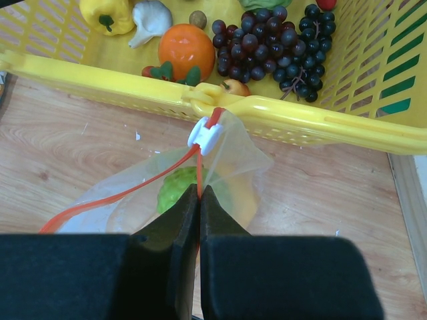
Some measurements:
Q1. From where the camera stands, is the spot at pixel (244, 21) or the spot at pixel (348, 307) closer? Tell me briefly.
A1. The spot at pixel (348, 307), it seems.

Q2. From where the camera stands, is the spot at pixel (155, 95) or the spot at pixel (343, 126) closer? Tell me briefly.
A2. The spot at pixel (343, 126), it seems.

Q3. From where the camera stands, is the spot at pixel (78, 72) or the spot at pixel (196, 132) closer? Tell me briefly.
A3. The spot at pixel (196, 132), it seems.

